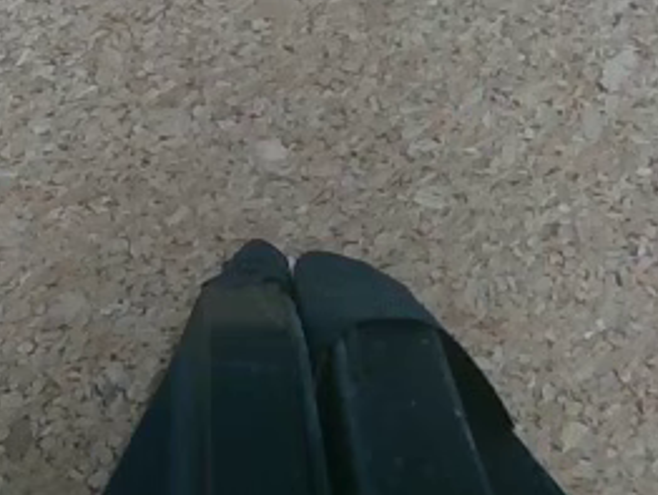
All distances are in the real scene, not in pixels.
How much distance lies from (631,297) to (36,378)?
64 mm

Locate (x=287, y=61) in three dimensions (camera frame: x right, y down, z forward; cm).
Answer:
(-0.5, -2.3, 12.2)

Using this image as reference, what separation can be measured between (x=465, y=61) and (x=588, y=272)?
0.102 ft

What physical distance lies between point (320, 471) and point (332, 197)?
52 millimetres

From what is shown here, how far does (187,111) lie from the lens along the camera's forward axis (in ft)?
0.380

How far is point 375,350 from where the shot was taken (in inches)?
3.02

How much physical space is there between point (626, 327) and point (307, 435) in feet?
0.175

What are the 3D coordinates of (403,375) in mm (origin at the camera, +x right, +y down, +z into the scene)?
(5, 9, 74)

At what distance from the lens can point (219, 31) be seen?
0.402 feet

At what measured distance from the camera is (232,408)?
0.068 metres

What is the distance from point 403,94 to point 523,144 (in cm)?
1.5

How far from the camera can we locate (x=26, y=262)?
10.3 centimetres

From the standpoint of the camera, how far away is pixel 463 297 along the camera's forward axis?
0.356 ft

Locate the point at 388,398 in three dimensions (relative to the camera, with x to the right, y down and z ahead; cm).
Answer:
(0.4, 1.0, 7.0)

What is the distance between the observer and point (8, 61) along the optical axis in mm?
116

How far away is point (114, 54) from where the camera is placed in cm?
11.9

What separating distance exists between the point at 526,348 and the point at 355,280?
22 mm

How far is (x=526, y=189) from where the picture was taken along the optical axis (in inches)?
4.59
